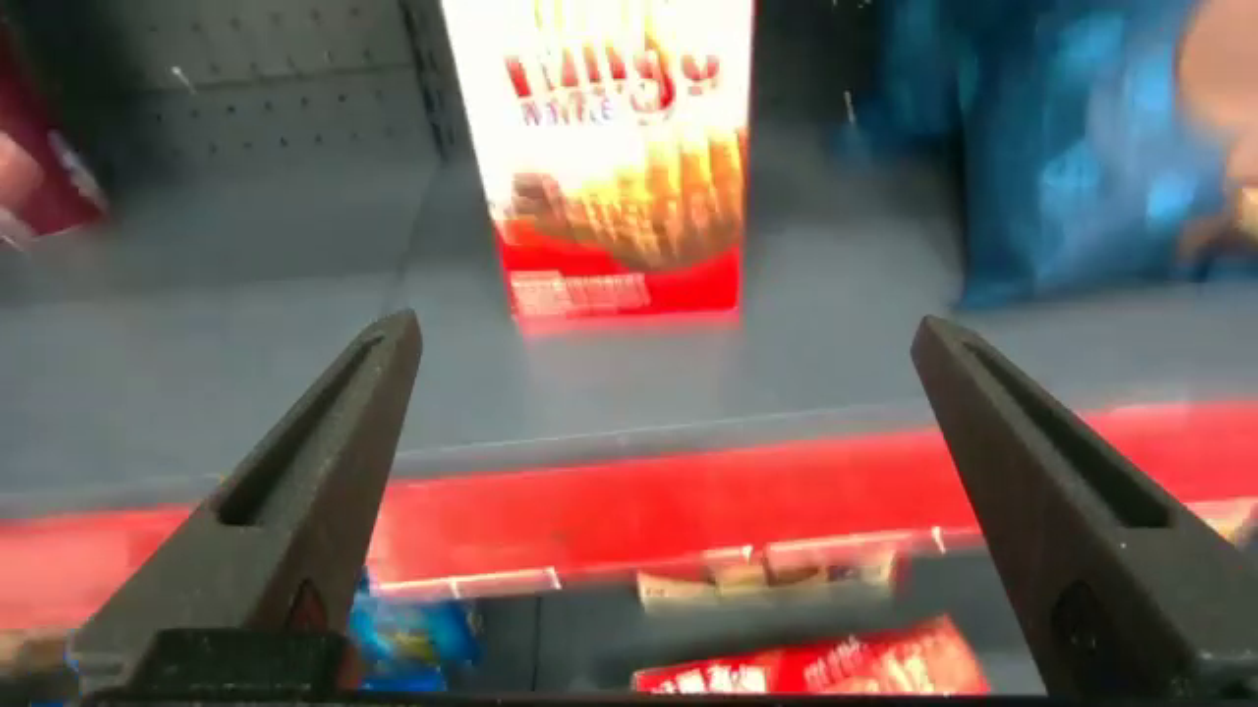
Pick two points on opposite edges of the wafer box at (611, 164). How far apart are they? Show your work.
True span ≈ 9.8 cm
Edge pixels: (478, 164), (745, 164)
Span in pixels = 745 - 478 = 267 px
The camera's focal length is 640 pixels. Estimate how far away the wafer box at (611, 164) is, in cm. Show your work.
Distance = focal length · true span / span in pixels = 640 · 9.8 / 267 = 23.5 cm
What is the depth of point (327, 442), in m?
0.087
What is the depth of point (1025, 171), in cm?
23.1
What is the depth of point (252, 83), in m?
0.412
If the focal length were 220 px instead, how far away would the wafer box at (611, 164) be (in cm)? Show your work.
Distance = focal length · true span / span in pixels = 220 · 9.8 / 267 = 8.1 cm
